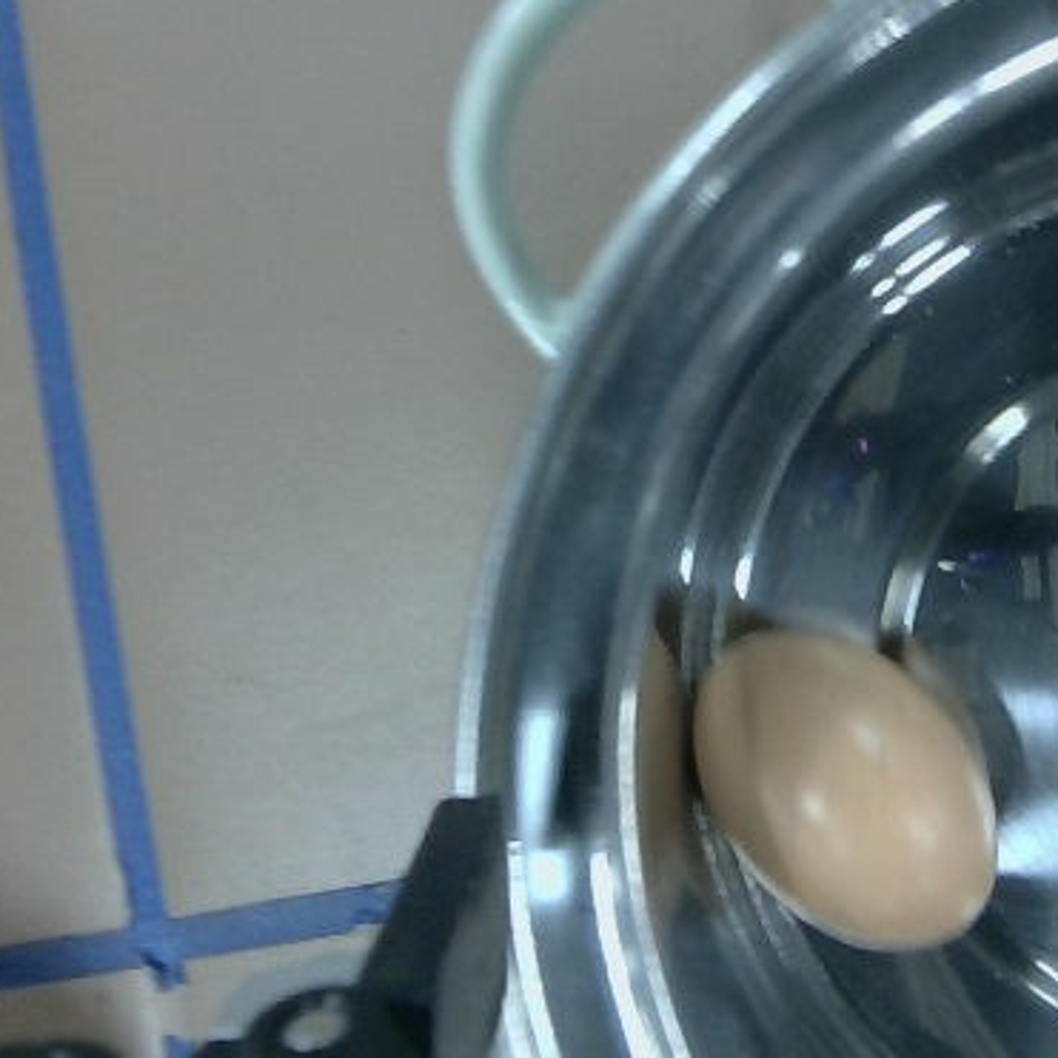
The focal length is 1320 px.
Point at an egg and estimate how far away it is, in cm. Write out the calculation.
Location: (845, 785)
Edge pixels: (718, 658), (976, 916)
Size in pixels = sqrt((976 - 718)^2 + (916 - 658)^2) = 365 px
Real size ≈ 6.2 cm
Depth = focal length * real size / size in pixels = 1320 * 6.2 / 365 = 22.4 cm
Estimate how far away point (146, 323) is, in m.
0.316
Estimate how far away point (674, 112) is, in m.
0.305
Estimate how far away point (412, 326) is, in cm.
30.9
